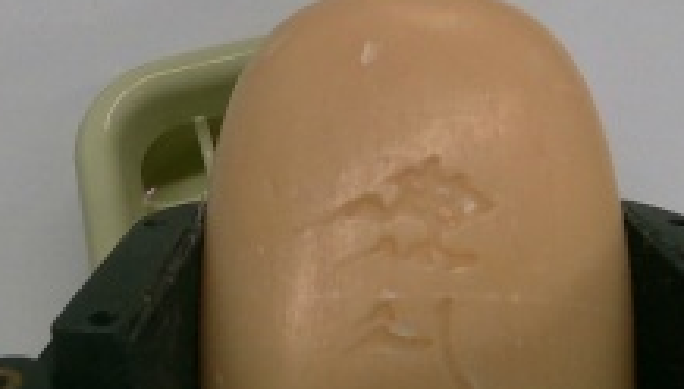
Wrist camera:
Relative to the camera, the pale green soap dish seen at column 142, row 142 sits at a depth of 14.2 cm.
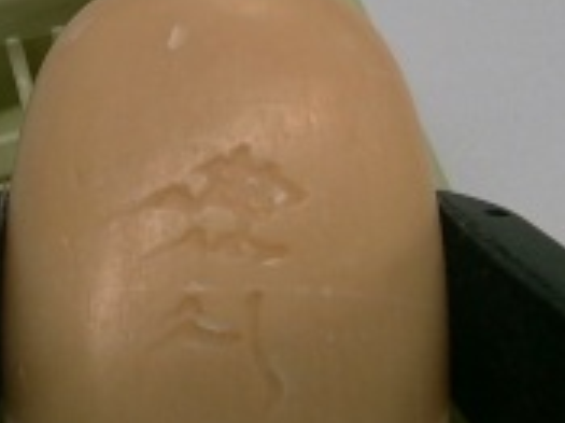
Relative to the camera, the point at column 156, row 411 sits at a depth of 7.1 cm.
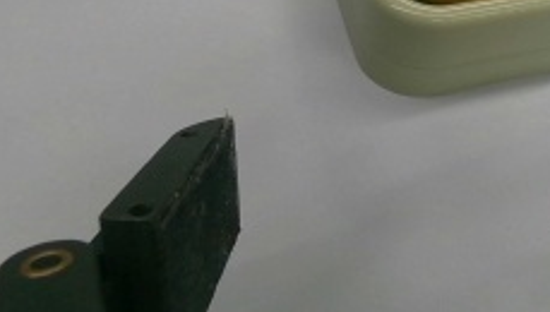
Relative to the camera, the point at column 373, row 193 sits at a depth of 15.0 cm.
